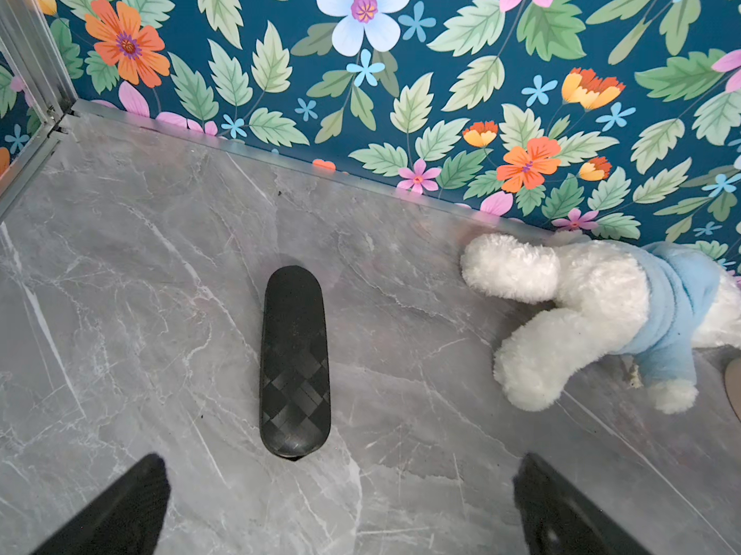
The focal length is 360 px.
How far is the black case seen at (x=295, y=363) in front of your fingers, counting only the gripper's forward direction? Tell me briefly. -> 18.2cm along the approach axis.
how much further does the gripper need to advance to be level with the plush toy
Tell me briefly. -> Around 23.5cm to go.
How far left or right should I steer the arm to line up with the plush toy? Tell me briefly. -> About 26.6cm right, I think.
In which direction and by how much should the end effector translate sideways to align with the black case? Tell me briefly. -> 4.6cm left to line up with the black case.
